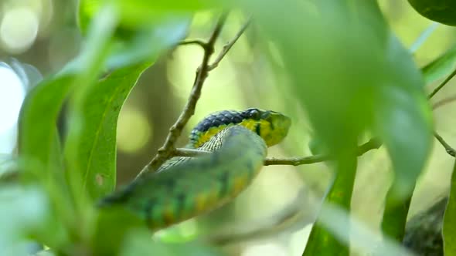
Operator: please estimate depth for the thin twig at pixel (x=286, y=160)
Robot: about 51.7 centimetres
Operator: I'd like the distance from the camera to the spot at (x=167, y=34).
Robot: about 31.1 centimetres
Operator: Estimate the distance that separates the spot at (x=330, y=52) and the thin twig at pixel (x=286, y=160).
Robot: about 25.8 centimetres
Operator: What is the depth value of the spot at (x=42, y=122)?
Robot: about 33.8 centimetres
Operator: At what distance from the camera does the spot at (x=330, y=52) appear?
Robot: about 26.3 centimetres
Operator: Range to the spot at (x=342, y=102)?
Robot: about 26.0 centimetres
